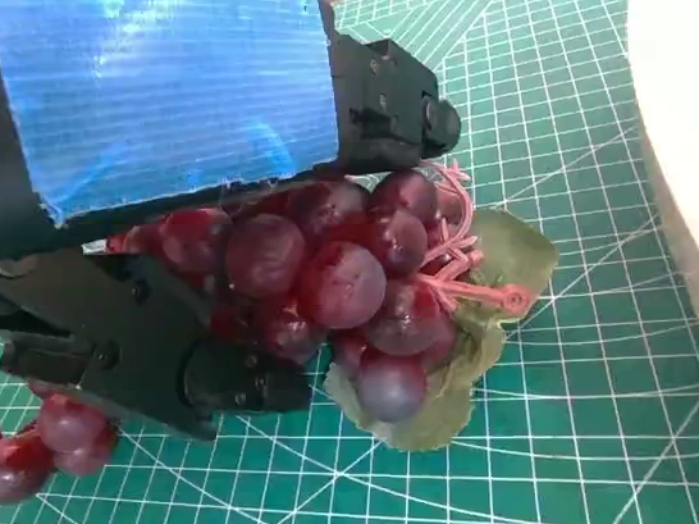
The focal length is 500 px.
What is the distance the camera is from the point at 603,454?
0.109 m

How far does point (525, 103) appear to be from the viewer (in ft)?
0.633

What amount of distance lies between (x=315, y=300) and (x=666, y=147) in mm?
65

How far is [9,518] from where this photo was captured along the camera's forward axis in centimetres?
14.7

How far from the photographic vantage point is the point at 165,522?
13.1 centimetres

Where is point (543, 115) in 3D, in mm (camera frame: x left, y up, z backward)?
(-70, 53, -185)

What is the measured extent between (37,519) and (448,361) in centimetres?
13.0

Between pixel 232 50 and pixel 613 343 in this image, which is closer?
pixel 232 50

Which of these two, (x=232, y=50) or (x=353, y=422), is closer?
(x=232, y=50)

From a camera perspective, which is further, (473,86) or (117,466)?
(473,86)

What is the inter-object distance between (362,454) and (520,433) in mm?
38

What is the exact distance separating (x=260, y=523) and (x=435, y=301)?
71 millimetres

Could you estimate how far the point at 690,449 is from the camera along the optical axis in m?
0.105

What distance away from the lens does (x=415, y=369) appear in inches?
4.32

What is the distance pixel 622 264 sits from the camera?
136mm

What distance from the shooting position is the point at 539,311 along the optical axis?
13.5 centimetres

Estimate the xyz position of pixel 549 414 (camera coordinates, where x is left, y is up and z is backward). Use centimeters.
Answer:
(-4.6, -3.5, -11.8)

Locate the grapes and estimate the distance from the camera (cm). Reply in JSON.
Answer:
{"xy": [329, 279], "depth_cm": 9.8}
